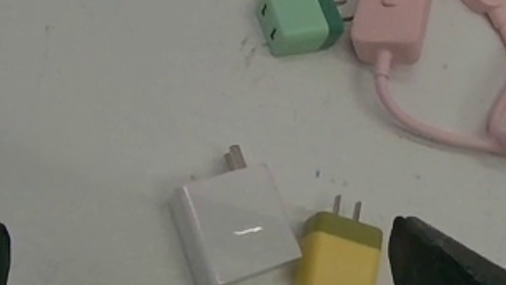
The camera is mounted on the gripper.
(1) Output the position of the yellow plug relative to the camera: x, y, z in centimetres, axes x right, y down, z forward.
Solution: (5.5, 6.7, 35.1)
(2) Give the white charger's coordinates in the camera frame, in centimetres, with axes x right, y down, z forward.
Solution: (-0.1, 5.7, 33.8)
